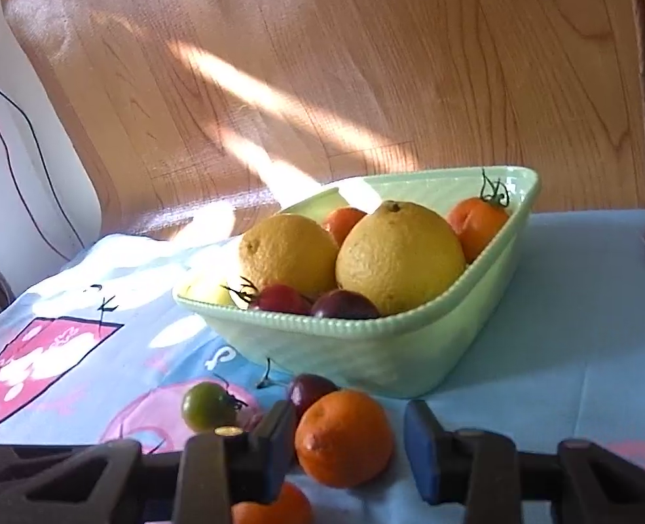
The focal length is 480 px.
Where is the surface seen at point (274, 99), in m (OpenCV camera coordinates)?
(-0.045, -0.151, 0.438)

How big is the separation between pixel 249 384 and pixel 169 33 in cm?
38.5

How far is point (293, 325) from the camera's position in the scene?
19.2 centimetres

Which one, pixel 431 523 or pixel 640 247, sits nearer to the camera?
pixel 431 523

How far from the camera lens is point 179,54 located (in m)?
0.47

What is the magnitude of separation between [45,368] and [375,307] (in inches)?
12.81

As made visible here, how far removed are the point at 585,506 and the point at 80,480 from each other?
85mm

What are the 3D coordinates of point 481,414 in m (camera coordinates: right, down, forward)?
(0.064, 0.061, 0.184)

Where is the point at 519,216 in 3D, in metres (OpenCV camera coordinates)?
(0.093, -0.023, 0.218)

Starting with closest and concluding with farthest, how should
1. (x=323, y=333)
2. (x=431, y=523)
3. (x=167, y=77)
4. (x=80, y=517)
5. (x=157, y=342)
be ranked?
1. (x=80, y=517)
2. (x=431, y=523)
3. (x=323, y=333)
4. (x=157, y=342)
5. (x=167, y=77)

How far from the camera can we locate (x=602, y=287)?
0.746 feet

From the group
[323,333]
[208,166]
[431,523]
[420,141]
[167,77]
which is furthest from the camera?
[208,166]

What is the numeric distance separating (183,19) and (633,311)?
45.8 cm

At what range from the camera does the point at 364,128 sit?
16.55 inches

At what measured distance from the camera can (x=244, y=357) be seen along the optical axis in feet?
0.93

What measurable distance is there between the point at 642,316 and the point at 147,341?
32.6 centimetres

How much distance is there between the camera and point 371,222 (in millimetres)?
241

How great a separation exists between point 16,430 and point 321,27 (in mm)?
396

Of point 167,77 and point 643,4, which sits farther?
point 167,77

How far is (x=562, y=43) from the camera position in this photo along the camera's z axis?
0.29m

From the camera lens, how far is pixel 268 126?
0.46 metres

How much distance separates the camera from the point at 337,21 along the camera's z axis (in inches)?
14.18

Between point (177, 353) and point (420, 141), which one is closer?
point (177, 353)
